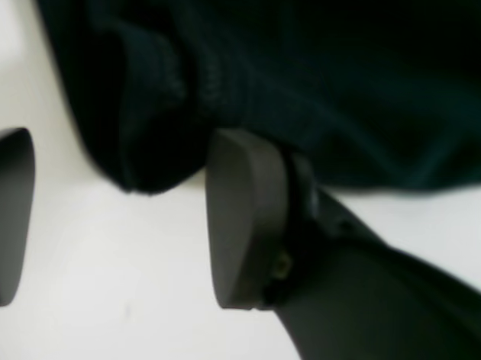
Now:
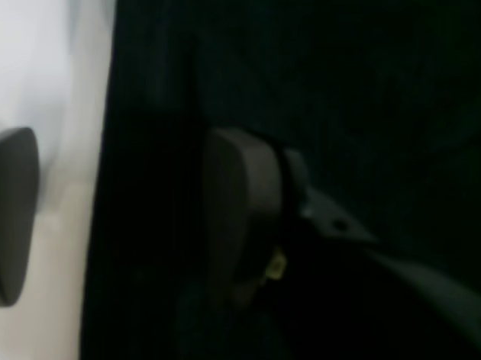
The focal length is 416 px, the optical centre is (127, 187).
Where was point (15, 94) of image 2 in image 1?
out of view
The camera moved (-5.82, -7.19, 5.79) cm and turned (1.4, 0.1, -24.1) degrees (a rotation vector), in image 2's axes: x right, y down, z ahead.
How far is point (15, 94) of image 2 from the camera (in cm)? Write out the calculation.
Match in image 1: out of view, so can't triangulate
Depth by eye ≈ 12.6 cm
